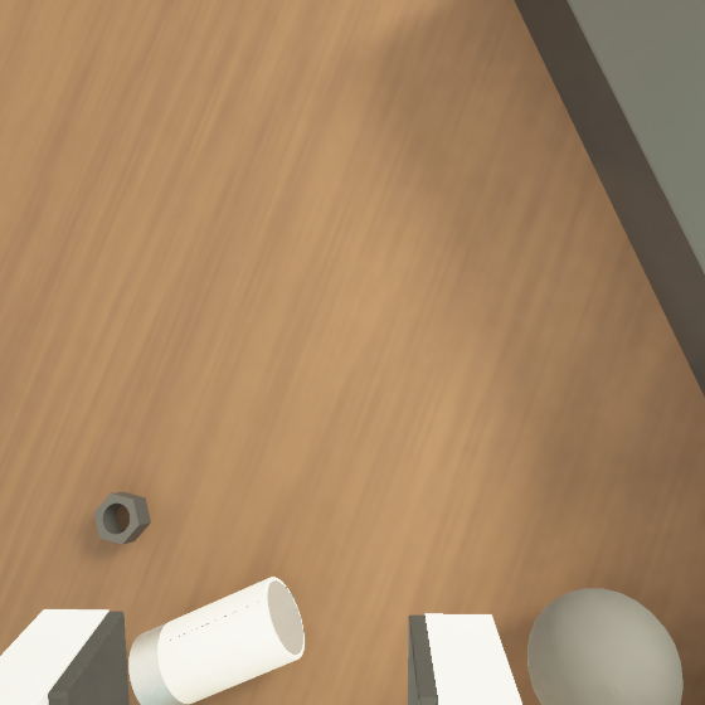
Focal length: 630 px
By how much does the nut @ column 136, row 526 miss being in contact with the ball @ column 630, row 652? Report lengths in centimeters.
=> ~13.4 centimetres
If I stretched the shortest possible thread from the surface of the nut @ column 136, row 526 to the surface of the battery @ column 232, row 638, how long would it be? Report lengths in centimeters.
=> ~3.1 centimetres
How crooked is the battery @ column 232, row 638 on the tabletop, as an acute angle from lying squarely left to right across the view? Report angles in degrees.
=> ~24 degrees
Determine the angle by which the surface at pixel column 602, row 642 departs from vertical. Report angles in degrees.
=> ~56 degrees
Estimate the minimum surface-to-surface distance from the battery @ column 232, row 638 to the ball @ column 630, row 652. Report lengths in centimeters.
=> ~6.9 centimetres
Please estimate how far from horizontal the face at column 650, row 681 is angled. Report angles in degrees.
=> ~26 degrees
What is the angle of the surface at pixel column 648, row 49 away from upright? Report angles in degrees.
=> ~90 degrees
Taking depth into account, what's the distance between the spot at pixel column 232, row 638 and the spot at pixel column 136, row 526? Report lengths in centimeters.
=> ~5.6 centimetres
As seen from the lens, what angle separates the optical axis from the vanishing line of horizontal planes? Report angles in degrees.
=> ~75 degrees
